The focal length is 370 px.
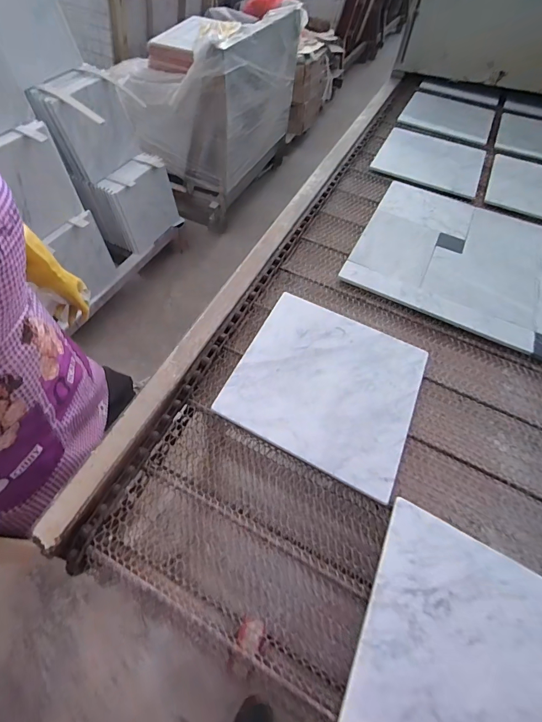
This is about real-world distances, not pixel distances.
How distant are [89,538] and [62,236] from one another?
103.4cm

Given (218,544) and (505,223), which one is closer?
(218,544)

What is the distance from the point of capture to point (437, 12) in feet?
4.246

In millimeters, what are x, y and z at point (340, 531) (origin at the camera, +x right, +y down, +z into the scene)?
(95, 240, 578)

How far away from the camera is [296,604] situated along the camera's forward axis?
0.530 meters

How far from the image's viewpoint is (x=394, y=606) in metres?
0.512

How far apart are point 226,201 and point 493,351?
4.755ft

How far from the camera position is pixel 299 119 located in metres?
2.197

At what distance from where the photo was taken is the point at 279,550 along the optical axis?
55.3cm

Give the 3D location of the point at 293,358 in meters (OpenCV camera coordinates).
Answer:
(0.038, -0.009, 0.700)

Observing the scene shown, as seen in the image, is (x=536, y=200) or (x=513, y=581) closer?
(x=513, y=581)

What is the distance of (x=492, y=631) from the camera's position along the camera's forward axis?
0.516m

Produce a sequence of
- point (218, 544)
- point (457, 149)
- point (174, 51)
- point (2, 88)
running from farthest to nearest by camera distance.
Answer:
point (174, 51), point (457, 149), point (2, 88), point (218, 544)

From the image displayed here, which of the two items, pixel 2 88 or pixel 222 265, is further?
pixel 222 265

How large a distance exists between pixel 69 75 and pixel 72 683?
6.222 feet

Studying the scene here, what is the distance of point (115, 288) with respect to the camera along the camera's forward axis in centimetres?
149.3

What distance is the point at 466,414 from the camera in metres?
0.708

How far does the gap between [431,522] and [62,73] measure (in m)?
1.747

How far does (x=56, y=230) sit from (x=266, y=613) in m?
1.240

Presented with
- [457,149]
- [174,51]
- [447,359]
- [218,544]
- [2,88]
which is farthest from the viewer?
[174,51]

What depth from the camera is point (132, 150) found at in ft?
4.714

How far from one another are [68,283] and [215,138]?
3.704ft

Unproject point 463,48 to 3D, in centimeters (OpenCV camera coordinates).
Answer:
(71.5, -116.8, 134.3)
